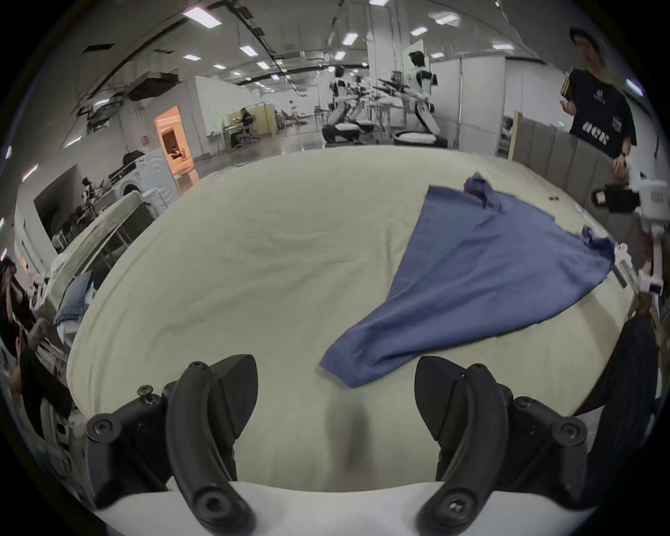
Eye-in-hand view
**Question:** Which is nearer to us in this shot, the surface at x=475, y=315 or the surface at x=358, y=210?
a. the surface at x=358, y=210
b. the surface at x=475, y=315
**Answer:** b

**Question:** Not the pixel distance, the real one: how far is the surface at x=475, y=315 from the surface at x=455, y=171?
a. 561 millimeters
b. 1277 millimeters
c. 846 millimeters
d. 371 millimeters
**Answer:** a

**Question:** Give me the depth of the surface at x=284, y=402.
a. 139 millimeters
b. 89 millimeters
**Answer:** a

